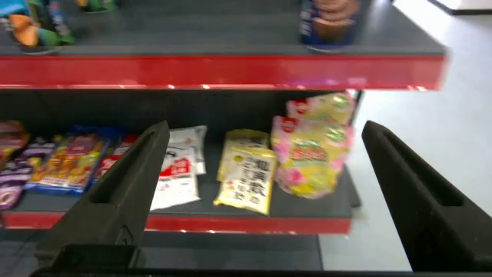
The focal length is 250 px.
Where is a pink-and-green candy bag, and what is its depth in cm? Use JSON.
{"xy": [312, 150], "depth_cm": 56.8}
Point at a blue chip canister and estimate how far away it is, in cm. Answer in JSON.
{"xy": [330, 18], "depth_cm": 27.7}
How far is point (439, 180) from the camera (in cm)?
8.4
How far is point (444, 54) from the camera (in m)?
0.300
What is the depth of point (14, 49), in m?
0.324
